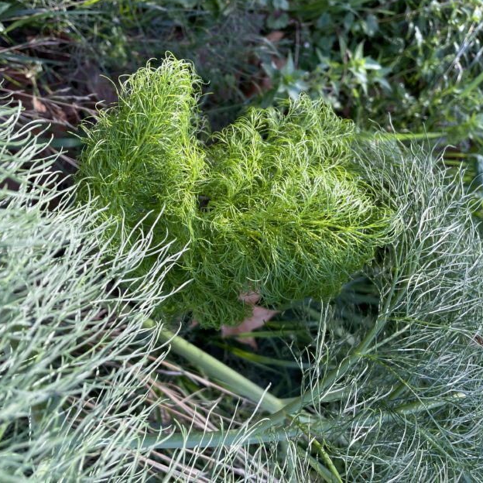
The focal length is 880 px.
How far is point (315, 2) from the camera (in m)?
0.865
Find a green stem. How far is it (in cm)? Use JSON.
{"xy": [210, 438], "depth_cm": 64.8}
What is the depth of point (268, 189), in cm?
64.1
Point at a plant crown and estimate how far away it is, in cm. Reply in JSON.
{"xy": [234, 193], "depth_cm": 63.4}
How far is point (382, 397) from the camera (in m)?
0.658
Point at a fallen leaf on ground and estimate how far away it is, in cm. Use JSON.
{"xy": [249, 321], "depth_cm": 81.2}
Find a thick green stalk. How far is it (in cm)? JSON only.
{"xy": [219, 371], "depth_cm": 73.3}
